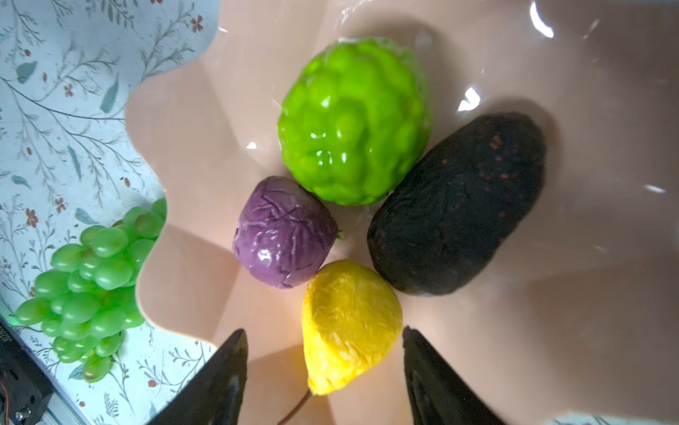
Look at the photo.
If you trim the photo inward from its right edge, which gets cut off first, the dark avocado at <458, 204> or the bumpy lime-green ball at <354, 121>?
The dark avocado.
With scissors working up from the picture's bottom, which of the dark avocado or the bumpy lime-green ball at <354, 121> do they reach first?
The dark avocado.
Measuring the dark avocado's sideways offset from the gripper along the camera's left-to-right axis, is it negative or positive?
Positive.
